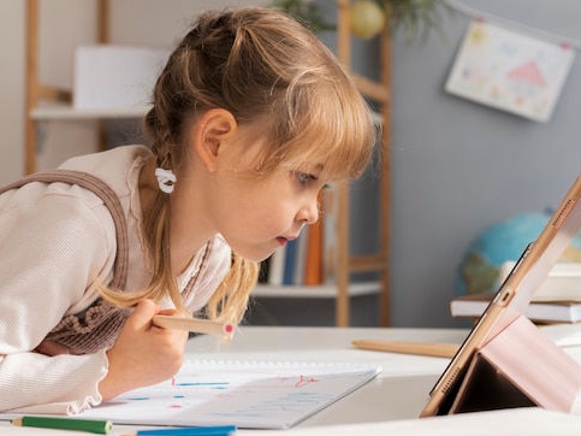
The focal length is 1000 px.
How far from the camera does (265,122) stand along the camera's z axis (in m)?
0.90

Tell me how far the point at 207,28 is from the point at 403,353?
1.36ft

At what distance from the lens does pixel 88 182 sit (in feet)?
2.94

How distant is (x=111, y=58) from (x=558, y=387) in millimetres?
1990

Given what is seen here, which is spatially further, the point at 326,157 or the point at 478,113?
the point at 478,113

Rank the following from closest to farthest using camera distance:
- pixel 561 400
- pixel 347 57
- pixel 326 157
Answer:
1. pixel 561 400
2. pixel 326 157
3. pixel 347 57

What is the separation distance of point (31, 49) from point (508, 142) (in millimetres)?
1316

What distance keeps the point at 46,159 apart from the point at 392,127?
985 mm

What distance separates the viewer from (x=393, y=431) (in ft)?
1.56

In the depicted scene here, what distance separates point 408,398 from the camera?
0.80 m

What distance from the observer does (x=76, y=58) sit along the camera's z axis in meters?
2.55

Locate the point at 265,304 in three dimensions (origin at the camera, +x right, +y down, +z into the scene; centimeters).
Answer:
(-7, 25, 289)

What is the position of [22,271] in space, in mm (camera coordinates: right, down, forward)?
(-213, 42, 787)

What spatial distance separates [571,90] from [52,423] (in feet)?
7.69

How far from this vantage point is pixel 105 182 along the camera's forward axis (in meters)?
0.91

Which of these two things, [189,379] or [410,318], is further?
[410,318]

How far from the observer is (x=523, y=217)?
2601mm

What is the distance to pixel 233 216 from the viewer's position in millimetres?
913

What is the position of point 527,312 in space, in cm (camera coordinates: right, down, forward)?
(29, 11, 120)

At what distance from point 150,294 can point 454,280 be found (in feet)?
6.69

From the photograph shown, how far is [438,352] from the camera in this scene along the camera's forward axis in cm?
107

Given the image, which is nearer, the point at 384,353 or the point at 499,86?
the point at 384,353

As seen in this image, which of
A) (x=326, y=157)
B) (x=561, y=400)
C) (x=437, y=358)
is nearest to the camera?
(x=561, y=400)
